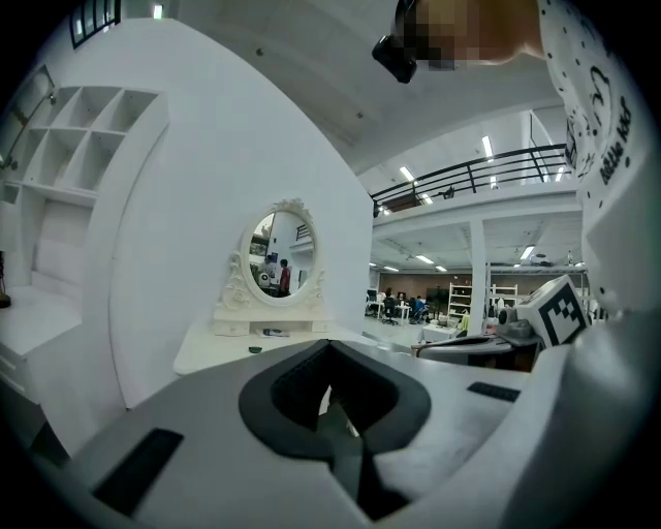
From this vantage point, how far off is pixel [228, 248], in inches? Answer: 31.1 in or so.
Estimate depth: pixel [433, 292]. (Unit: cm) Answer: It's roughly 607.4 cm from the lens.
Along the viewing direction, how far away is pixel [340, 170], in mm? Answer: It's 1326 mm away.
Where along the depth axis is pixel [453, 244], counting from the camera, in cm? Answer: About 359.4 cm.
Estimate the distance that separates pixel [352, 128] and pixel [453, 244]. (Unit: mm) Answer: Roughly 4426 mm.
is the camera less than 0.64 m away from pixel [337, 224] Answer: No.
